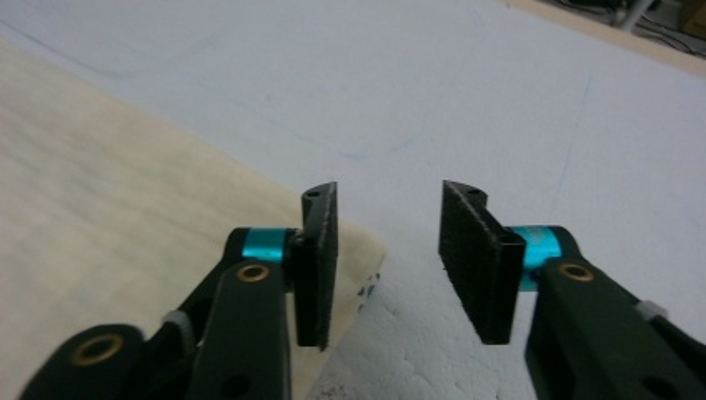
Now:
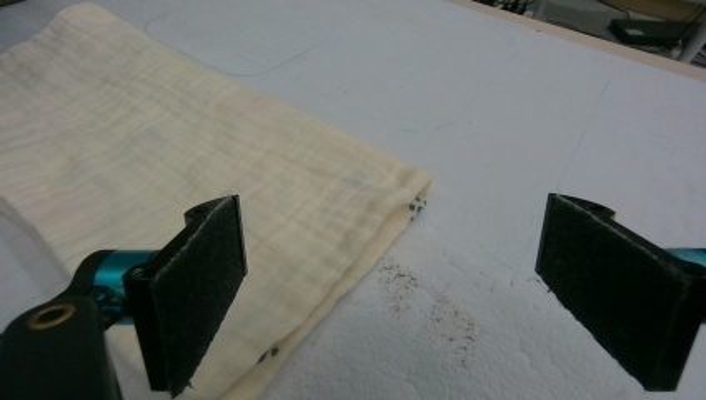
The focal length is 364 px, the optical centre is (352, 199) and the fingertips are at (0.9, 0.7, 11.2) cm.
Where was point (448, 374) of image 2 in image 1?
out of view
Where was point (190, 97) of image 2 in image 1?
[27, 120]
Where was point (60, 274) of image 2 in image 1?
out of view
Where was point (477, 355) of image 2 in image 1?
out of view
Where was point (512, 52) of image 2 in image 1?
[479, 36]
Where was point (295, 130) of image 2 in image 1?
[188, 175]
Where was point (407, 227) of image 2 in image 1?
[354, 321]
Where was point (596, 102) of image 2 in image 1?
[581, 103]
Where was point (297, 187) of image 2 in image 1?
[192, 273]
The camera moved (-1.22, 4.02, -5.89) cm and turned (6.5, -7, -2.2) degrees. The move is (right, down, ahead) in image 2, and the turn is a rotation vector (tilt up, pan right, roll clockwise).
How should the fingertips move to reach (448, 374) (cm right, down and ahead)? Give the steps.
In image 1: out of view, so can't triangulate
Depth ~ 13.5 cm
Right of the camera = (x - centre x) * depth / focal length = (448 - 352) * 13.5 / 364 = 3.6 cm
Down from the camera = (y - centre y) * depth / focal length = (374 - 199) * 13.5 / 364 = 6.5 cm
From the fingertips = (right, down, depth) - fingertips = (3.6, 6.5, 13.5) - (0.9, 0.7, 11.2) = (2.7, 5.8, 2.3) cm
Is that point where the fingertips would close? no
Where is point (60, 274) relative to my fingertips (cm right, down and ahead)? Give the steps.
In image 1: out of view, so can't triangulate
Depth ~ 15.6 cm
Right of the camera ~ -12.7 cm
Down from the camera ~ 3.2 cm
From the fingertips = (right, down, depth) - fingertips = (-12.7, 3.2, 15.6) - (0.9, 0.7, 11.2) = (-13.6, 2.5, 4.4) cm
Is that point where the fingertips would close? no
